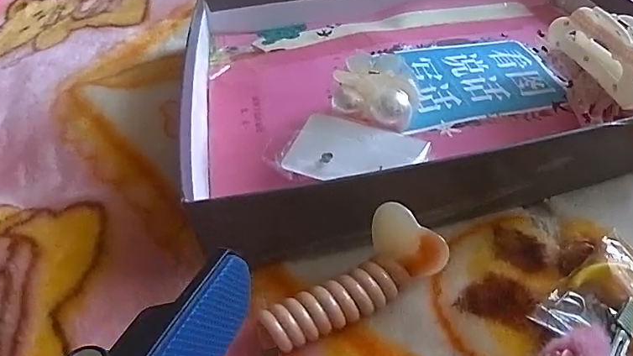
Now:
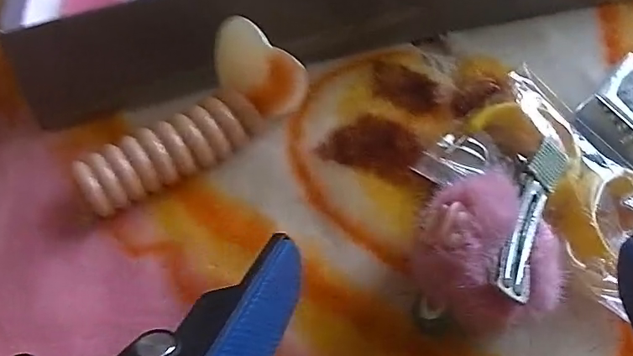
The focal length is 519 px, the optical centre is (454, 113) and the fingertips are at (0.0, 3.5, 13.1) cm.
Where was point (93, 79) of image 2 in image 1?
[264, 239]
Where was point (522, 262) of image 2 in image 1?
out of view
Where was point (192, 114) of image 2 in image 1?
[356, 275]
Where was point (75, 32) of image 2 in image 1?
[252, 207]
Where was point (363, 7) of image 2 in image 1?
[484, 184]
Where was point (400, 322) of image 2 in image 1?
out of view
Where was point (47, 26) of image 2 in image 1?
[228, 202]
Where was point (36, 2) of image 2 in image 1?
[195, 162]
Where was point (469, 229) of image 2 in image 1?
out of view
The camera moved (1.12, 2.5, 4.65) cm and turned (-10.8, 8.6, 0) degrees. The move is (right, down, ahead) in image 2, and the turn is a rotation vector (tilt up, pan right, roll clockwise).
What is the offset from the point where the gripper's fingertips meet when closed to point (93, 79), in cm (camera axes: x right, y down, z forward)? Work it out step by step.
Same point in image 1: (264, 239)
Lens distortion: too large to triangulate
Depth by eye ≈ 13.3 cm
Right of the camera ≈ -11.3 cm
Down from the camera ≈ -1.1 cm
From the fingertips = (right, down, depth) − fingertips = (-11.3, -1.1, 13.3) − (0.0, 3.5, 13.1) = (-11.3, -4.6, 0.2) cm
If I closed now, would that point be between the fingertips? no
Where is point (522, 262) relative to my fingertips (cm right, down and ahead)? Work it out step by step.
Same point in image 1: out of view, so can't triangulate
Depth by eye ≈ 11.1 cm
Right of the camera = (x − centre x) × depth ÷ focal length = (522 − 454) × 11.1 ÷ 519 = 1.5 cm
Down from the camera = (y − centre y) × depth ÷ focal length = (262 − 113) × 11.1 ÷ 519 = 3.2 cm
From the fingertips = (right, down, depth) − fingertips = (1.5, 3.2, 11.1) − (0.0, 3.5, 13.1) = (1.5, -0.3, -2.0) cm
If I closed now, would that point be between the fingertips? yes
